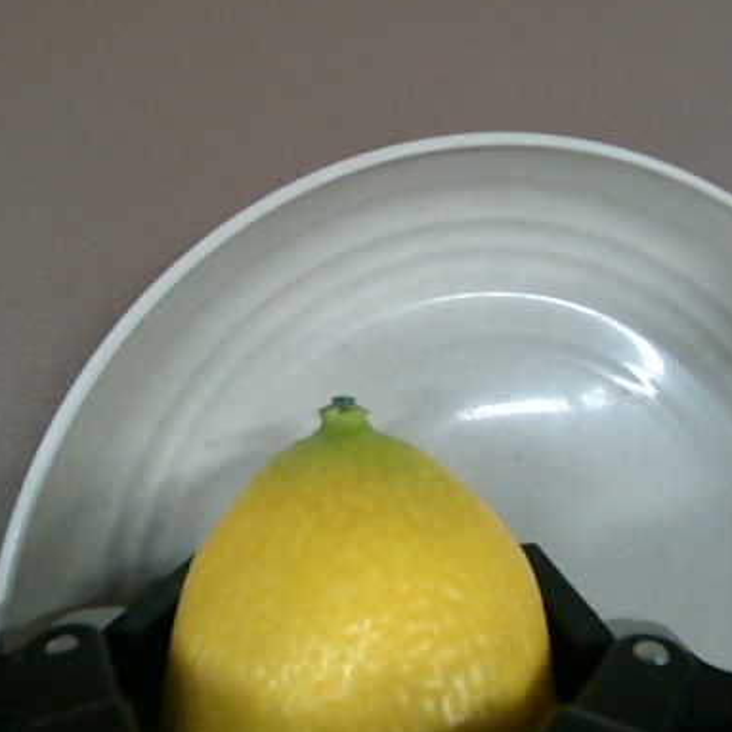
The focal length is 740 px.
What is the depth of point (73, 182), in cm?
15.9
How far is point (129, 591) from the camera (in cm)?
13.8
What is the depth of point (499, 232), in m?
0.163
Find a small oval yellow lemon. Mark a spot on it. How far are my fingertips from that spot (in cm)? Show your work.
Where the fingertips would meet: at (378, 586), depth ≈ 16.4 cm
Small oval yellow lemon: at (358, 595), depth ≈ 9.6 cm
Ahead = object depth − fingertip depth = 9.6 − 16.4 = -6.8 cm
Right of the fingertips ≈ 0.2 cm
Down from the fingertips ≈ -2.5 cm
Total distance = √(ahead² + right² + down²) = √((-6.8)² + 0.2² + (-2.5)²) = 7.2 cm
